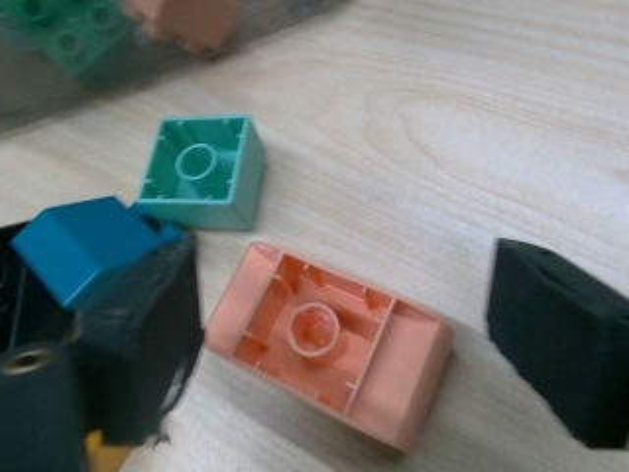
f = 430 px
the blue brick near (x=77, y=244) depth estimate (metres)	0.116
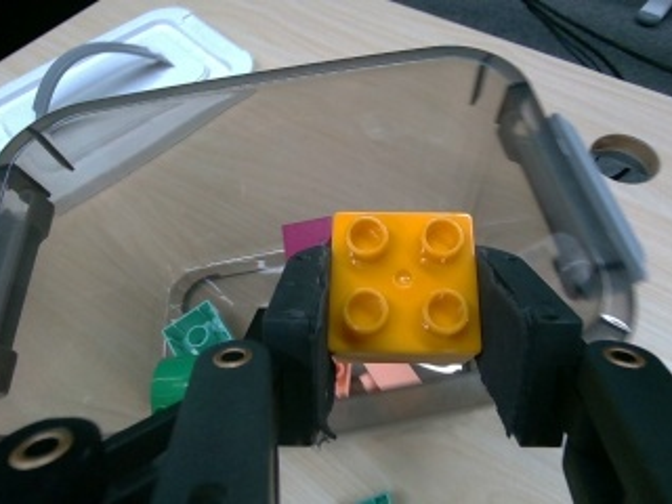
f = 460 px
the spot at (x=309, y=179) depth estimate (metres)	0.275
